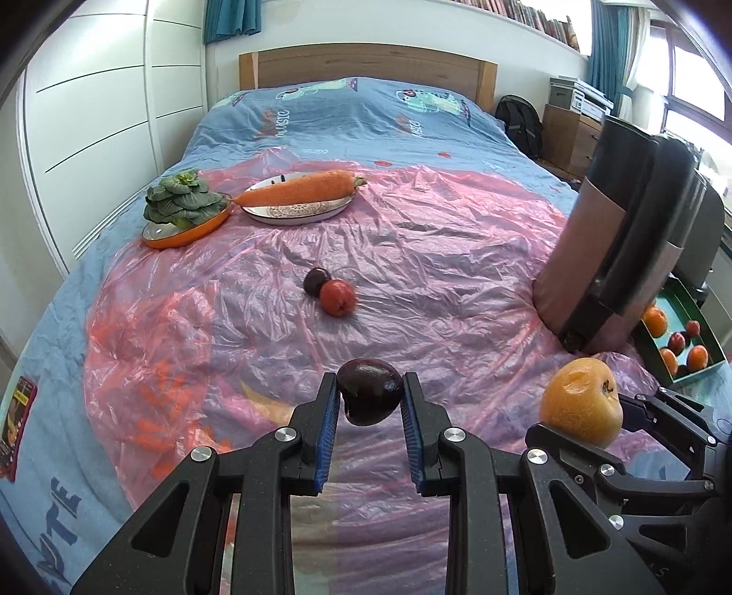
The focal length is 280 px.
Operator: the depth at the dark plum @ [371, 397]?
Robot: 106 millimetres.
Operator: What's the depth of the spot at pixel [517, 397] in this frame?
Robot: It's 192 millimetres away.
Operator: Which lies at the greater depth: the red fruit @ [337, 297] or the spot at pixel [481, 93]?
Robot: The spot at pixel [481, 93], it's more distant.
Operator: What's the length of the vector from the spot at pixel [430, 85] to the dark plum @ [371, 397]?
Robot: I get 1815 millimetres.
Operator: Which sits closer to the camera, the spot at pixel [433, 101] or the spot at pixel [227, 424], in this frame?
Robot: The nearer one is the spot at pixel [227, 424].
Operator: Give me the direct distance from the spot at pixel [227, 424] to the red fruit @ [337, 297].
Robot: roughly 140 millimetres
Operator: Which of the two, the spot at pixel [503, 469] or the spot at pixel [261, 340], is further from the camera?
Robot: That's the spot at pixel [261, 340].
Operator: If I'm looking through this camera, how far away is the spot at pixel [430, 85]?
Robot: Maybe 1250 millimetres.
